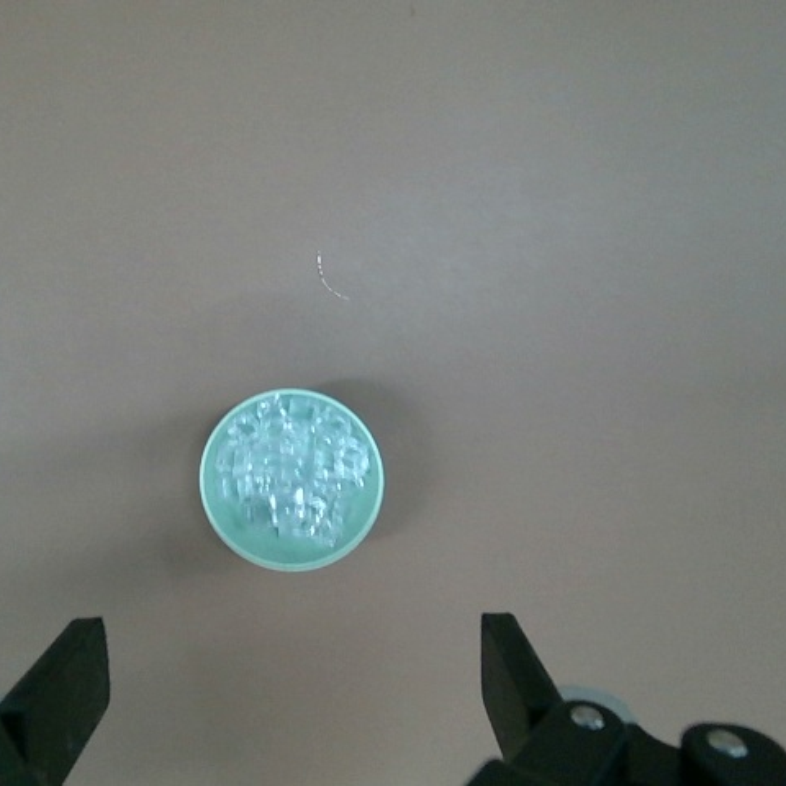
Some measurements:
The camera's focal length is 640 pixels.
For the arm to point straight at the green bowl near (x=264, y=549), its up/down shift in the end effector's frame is 4 in down.
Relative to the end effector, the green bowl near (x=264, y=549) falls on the left.
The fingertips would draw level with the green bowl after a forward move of 12 in.
